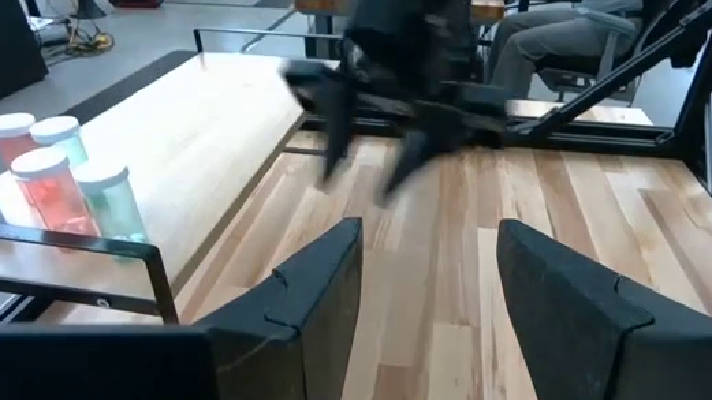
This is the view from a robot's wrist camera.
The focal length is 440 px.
The white cap at x=53, y=130 sideways from the fingers: how far? Answer in a sentence. Answer: The left/right displacement of the white cap at x=53, y=130 relative to the tool tip is 230 mm to the left.
How much approach distance remains between the fingertips and the pink medicine bottle at x=41, y=167? Answer in a sentence. Answer: Depth-wise, along the approach, the pink medicine bottle at x=41, y=167 lies in front of the fingers by 133 mm.
Give the lateral move that would center the gripper on the pink medicine bottle at x=41, y=167. Answer in a sentence. Answer: Seen from the wrist camera, the pink medicine bottle at x=41, y=167 is offset from the fingertips by 211 mm to the left.
How far is it, along the gripper's heading, from the fingertips to the white cap at x=53, y=130? Answer in a sentence. Answer: The axial distance from the jaws to the white cap at x=53, y=130 is 172 mm.
